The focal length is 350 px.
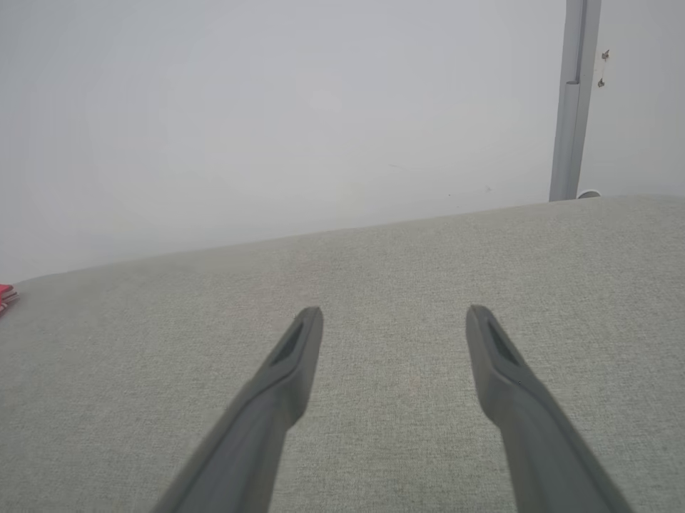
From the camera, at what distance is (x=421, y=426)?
21.3cm

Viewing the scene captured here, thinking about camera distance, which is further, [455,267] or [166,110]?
[166,110]

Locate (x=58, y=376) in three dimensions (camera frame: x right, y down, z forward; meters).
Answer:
(-0.257, 0.110, 0.343)

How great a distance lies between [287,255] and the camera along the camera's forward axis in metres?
0.421

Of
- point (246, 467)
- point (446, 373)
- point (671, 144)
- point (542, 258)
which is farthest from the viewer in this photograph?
point (671, 144)

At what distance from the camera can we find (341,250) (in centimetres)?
40.3

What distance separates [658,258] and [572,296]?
0.337 feet

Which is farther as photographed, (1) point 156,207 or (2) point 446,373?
(1) point 156,207

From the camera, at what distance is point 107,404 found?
297mm

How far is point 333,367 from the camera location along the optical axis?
264mm

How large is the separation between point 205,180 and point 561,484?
64.5 cm

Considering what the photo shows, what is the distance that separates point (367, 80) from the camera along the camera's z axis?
499 millimetres

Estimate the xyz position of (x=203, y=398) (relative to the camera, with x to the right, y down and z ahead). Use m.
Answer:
(-0.103, 0.106, 0.274)

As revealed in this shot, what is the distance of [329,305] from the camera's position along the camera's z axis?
0.322m

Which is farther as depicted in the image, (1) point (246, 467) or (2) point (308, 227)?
(2) point (308, 227)

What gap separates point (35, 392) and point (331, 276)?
0.921 ft

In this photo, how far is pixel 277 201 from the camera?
62.8cm

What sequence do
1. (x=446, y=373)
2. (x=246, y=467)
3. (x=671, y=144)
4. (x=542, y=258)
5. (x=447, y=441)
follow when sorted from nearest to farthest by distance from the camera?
(x=246, y=467), (x=447, y=441), (x=446, y=373), (x=542, y=258), (x=671, y=144)

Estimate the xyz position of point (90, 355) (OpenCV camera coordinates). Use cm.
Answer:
(-23.7, 9.4, 35.6)

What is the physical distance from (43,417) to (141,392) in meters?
0.087

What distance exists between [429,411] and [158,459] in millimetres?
183

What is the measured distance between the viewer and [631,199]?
37.8 cm

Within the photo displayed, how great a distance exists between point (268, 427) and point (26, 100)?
742 mm
